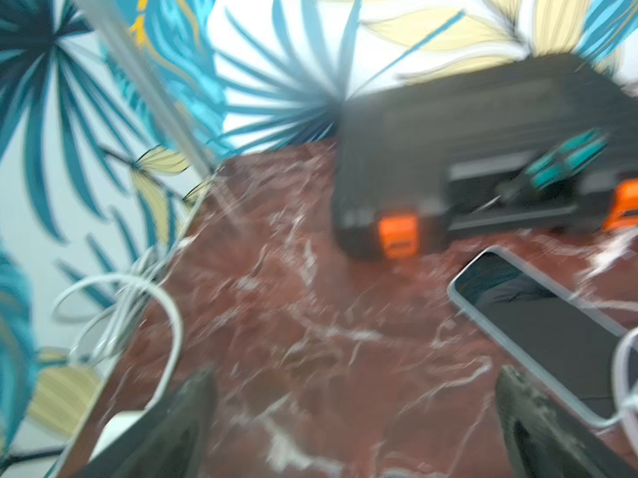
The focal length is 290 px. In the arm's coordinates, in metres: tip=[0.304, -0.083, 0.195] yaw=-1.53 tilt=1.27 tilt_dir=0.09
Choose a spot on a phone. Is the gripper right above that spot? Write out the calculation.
Phone: at (560, 338)
Going straight down, the gripper lands at: (396, 469)
Gap right in the image ≈ 0.150 m
Gap up in the image ≈ 0.078 m
Image right, in the arm's axes = (cos(yaw), sin(yaw)) = (cos(-1.53), sin(-1.53)) = (0.041, -0.999)
Image up, in the arm's axes = (-sin(yaw), cos(yaw)) = (0.999, 0.041)
Move = gap right * image right + gap up * image up = 0.150 * (0.041, -0.999) + 0.078 * (0.999, 0.041) = (0.084, -0.147) m
Target = tip + move = (0.304, -0.083) + (0.084, -0.147) = (0.388, -0.230) m
Distance to move = sqrt(0.084^2 + (-0.147)^2) = 0.169 m
Lined up (within 0.02 m)? 0.169 >= 0.02, so no
